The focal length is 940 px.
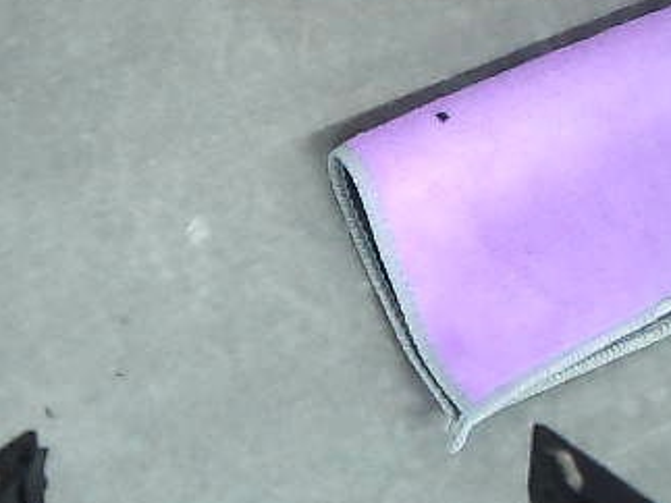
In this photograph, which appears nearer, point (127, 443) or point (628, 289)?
point (127, 443)

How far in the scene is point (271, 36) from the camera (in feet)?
1.220

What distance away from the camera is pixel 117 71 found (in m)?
0.357

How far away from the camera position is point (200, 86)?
1.194ft

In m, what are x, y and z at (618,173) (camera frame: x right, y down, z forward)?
(0.114, -0.032, 0.389)

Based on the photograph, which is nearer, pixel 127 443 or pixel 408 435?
pixel 127 443

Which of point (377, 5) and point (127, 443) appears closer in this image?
point (127, 443)

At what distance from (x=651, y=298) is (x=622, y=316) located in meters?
0.015

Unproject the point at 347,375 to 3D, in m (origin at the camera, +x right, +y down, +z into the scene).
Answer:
(0.005, 0.049, 0.371)

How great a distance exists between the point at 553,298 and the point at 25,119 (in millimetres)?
216

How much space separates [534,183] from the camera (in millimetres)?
377

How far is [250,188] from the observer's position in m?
0.366

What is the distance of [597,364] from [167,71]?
20.9cm

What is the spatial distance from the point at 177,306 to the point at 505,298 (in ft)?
0.421

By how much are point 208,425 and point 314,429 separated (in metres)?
0.041

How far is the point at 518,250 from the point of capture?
0.377m

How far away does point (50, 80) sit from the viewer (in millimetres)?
350

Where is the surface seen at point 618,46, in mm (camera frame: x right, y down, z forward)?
(114, -83, 387)

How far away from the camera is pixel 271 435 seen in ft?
1.191

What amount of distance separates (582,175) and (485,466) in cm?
12.3

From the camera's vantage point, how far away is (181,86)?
1.188 feet
